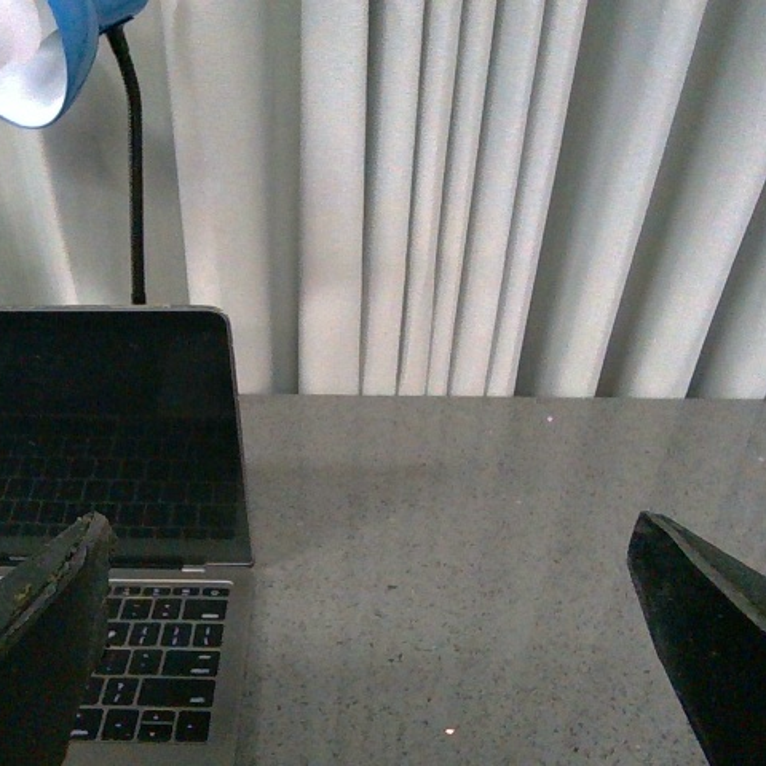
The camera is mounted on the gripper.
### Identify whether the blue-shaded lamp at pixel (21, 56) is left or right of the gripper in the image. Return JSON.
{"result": "left"}

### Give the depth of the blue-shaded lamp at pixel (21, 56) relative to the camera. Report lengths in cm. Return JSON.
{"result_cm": 34.4}

